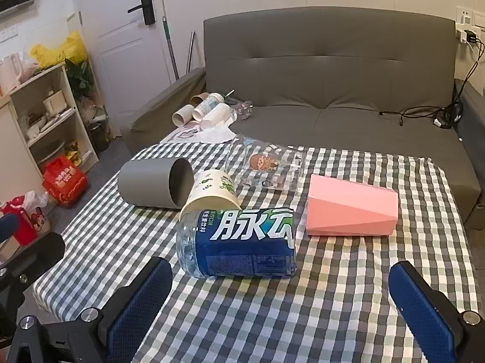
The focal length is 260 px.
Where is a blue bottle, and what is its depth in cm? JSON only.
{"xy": [219, 243], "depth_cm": 22.1}
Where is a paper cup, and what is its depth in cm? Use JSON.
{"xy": [214, 188], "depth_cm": 28.1}
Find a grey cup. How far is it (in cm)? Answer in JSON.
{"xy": [146, 182], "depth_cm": 31.7}
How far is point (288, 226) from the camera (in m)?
0.226
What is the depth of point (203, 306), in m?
0.233
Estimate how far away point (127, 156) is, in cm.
160.3
